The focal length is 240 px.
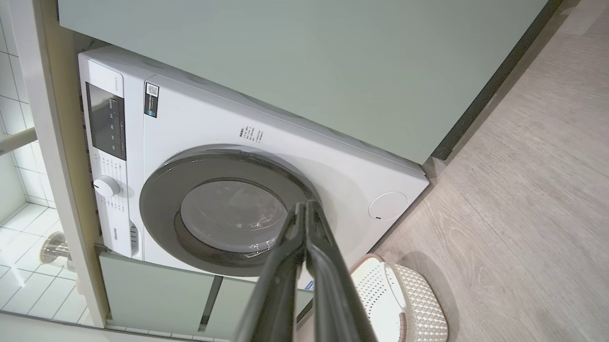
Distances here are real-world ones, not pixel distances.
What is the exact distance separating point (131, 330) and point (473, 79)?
1.610 metres

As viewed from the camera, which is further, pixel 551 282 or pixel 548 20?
pixel 548 20

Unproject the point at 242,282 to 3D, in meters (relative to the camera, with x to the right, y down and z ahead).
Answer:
(-0.230, 0.422, 0.866)

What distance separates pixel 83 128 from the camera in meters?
0.521

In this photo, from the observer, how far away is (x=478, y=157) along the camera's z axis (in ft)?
1.819

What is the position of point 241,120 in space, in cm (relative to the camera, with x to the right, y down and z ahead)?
(-13.4, -10.7, 49.7)

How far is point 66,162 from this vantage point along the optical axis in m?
0.505

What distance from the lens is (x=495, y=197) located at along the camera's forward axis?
48.8 centimetres

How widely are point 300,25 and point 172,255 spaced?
2.329 ft

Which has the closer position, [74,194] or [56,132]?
[56,132]

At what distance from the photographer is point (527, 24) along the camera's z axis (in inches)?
17.09

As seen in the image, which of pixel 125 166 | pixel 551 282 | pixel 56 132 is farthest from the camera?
pixel 125 166

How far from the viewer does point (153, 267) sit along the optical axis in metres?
0.768

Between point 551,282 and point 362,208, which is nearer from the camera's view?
point 551,282

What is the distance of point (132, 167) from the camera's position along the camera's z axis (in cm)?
54.7

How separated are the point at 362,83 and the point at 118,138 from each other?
54.9cm

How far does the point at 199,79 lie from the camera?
0.477 m

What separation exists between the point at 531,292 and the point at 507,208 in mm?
157

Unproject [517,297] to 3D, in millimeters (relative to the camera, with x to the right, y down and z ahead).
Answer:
(381, 228, 393)

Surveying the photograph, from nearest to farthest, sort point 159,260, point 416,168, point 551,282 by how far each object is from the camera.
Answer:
1. point 551,282
2. point 416,168
3. point 159,260

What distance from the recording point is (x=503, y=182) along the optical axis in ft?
1.579

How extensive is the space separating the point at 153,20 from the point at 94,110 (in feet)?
0.797

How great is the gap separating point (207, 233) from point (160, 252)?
168mm
